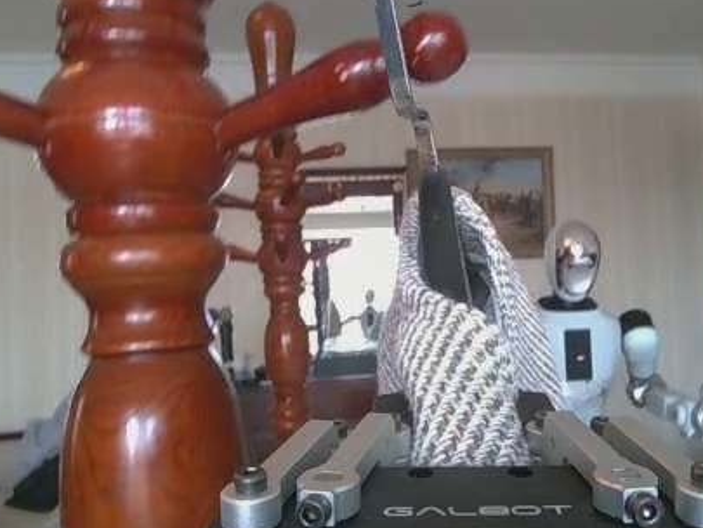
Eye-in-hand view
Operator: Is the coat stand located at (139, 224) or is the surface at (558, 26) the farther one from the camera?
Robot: surface at (558, 26)
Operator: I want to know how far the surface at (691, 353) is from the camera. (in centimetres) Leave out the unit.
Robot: 370
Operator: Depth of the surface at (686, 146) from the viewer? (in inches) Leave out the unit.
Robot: 147
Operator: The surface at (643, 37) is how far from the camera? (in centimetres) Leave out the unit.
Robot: 345
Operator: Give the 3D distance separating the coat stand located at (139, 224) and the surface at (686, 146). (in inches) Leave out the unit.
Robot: 159
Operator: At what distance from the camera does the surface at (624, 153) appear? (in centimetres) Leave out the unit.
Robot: 373
